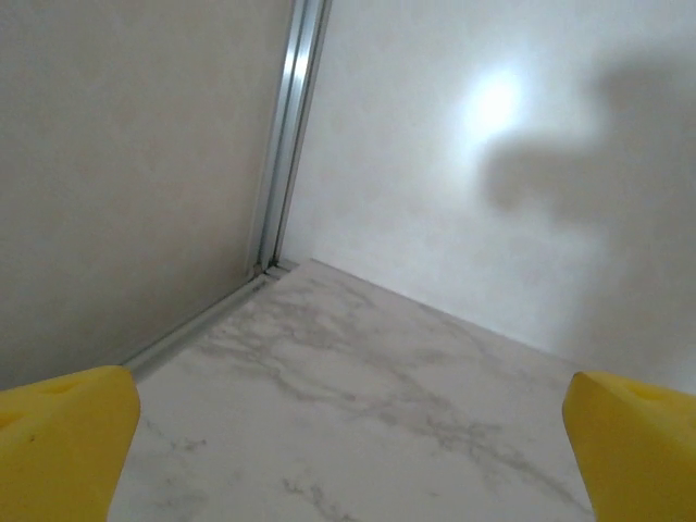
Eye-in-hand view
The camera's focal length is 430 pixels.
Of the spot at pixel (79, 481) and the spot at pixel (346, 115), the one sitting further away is the spot at pixel (346, 115).
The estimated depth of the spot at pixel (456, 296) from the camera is 21.8 in.
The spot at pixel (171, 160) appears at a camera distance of 15.6 in.
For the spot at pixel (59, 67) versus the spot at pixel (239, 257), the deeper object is the spot at pixel (239, 257).
